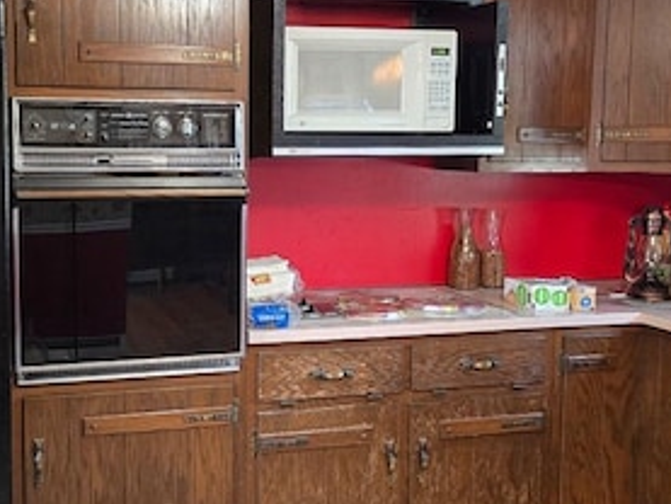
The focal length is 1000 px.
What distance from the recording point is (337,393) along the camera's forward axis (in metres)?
2.91

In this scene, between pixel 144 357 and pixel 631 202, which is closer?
pixel 144 357

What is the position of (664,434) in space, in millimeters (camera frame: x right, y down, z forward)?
(998, 559, 3172)

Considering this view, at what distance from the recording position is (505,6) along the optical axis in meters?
3.04

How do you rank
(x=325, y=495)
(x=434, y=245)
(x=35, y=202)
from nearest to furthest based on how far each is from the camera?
(x=35, y=202)
(x=325, y=495)
(x=434, y=245)

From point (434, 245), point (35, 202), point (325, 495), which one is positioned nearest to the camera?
point (35, 202)

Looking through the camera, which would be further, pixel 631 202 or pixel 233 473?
pixel 631 202

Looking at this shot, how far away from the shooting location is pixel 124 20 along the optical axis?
8.60ft

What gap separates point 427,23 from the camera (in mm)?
3293

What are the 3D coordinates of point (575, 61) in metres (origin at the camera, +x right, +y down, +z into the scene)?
(0.77, -0.62, 3.36)

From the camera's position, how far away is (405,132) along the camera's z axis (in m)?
3.02

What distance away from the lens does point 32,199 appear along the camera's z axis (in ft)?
8.08

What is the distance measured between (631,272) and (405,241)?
0.84 m

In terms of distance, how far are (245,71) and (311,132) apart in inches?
10.7

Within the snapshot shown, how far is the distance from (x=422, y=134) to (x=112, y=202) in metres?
0.99

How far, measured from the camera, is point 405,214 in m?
3.51

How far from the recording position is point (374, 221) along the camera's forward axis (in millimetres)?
3468

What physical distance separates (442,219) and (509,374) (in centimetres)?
69

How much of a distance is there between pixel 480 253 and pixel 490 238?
7 centimetres

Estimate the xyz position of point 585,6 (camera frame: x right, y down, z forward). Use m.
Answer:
(0.80, -0.80, 3.36)

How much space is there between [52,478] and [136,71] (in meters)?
1.10

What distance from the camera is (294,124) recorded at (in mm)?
2873
